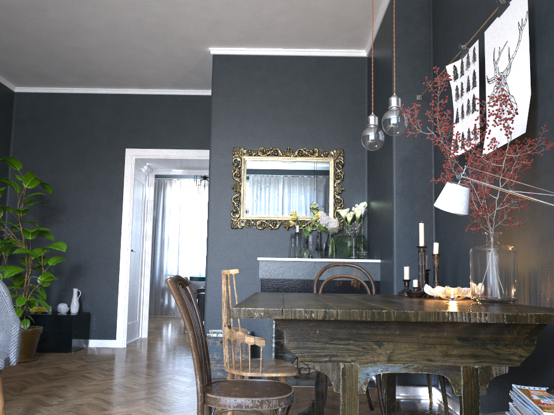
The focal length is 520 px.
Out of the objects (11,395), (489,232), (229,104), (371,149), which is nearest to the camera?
(489,232)

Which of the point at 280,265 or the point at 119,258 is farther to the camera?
the point at 119,258

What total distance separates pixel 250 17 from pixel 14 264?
12.7 ft

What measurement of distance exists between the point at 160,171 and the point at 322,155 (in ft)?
9.53

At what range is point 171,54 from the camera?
5199 millimetres

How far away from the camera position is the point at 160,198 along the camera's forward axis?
35.0 ft

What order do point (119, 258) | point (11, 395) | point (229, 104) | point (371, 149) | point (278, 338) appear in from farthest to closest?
point (119, 258)
point (229, 104)
point (278, 338)
point (11, 395)
point (371, 149)

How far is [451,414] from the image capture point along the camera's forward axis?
10.3ft

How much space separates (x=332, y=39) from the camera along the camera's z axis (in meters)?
4.82

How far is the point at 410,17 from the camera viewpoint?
3.93 metres

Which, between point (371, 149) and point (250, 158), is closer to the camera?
point (371, 149)

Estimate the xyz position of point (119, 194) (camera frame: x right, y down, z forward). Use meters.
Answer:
(-1.83, -0.16, 6.03)

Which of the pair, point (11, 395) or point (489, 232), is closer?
point (489, 232)

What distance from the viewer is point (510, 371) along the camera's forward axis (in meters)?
2.45

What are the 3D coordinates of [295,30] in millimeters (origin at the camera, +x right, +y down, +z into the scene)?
(161, -1573, 4640)

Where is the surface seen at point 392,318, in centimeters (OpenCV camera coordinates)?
(34, 33, 150)

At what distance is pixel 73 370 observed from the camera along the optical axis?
14.2 ft

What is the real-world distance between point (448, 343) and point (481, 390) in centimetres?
18

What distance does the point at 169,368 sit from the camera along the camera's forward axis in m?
4.54

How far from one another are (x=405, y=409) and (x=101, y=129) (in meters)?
4.64

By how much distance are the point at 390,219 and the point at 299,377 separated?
1496 millimetres

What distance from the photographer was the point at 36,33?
189 inches

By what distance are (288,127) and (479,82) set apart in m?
2.26
